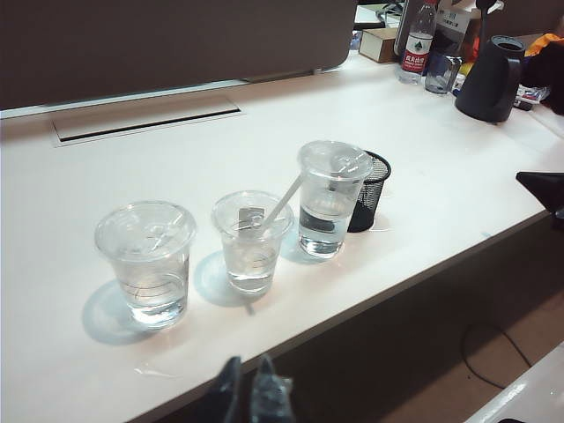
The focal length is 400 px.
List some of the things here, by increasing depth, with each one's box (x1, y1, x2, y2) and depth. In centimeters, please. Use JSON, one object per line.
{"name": "clear plastic cup", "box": [95, 201, 196, 329], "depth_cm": 39.3}
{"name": "clear plastic cup", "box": [212, 190, 293, 295], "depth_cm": 45.1}
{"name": "clear plastic cup", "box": [298, 141, 373, 259], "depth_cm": 48.2}
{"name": "black mesh pen holder", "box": [347, 151, 391, 233], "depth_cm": 62.1}
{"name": "black pitcher", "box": [456, 35, 524, 122], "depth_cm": 98.3}
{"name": "clear plastic cup", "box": [425, 52, 462, 94], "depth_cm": 112.1}
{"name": "plastic water bottle", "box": [397, 0, 437, 84], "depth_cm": 115.3}
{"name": "brown cardboard box", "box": [359, 28, 397, 63], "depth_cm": 129.3}

